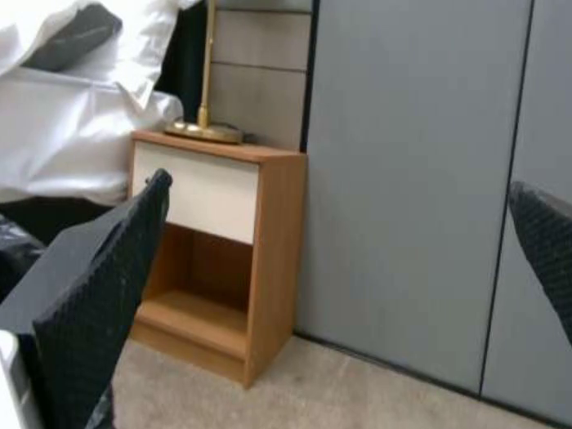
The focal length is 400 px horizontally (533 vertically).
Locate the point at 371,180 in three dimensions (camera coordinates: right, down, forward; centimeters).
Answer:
(23.7, -7.0, 109.3)

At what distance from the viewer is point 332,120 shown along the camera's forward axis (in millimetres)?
1121

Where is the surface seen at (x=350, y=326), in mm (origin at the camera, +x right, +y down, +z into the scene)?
(190, 244, 1159)

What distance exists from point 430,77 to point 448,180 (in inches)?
8.13

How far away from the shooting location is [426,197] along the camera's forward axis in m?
1.035

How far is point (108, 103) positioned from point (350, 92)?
2.041 ft

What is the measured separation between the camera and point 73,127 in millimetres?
914

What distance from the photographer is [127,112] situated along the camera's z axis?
104.2 centimetres

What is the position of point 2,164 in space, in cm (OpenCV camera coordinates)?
(-53.4, -7.1, 78.3)

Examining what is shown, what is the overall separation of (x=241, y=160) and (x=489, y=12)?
2.160ft

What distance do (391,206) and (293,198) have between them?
266 millimetres

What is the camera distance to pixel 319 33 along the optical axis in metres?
1.112

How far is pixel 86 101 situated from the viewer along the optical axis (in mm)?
948

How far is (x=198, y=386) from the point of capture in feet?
3.057

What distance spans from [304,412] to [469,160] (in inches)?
24.10

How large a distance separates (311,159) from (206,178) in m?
0.341

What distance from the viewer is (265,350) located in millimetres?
1040

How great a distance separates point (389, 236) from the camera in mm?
1087
